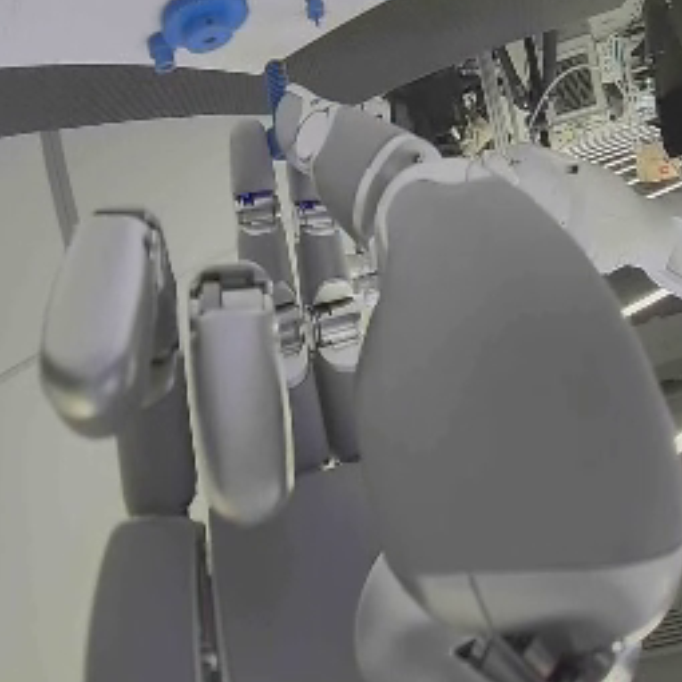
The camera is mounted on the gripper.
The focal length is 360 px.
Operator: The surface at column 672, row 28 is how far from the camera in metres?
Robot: 0.908 m
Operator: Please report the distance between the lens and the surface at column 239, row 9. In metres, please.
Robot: 0.194 m
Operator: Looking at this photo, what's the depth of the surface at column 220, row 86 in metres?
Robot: 0.368 m
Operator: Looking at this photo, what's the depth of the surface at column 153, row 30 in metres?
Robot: 0.201 m
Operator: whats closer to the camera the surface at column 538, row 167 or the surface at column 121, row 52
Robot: the surface at column 121, row 52
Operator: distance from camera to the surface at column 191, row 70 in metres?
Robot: 0.297 m
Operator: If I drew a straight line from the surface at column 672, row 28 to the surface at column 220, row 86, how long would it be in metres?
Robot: 1.959 m
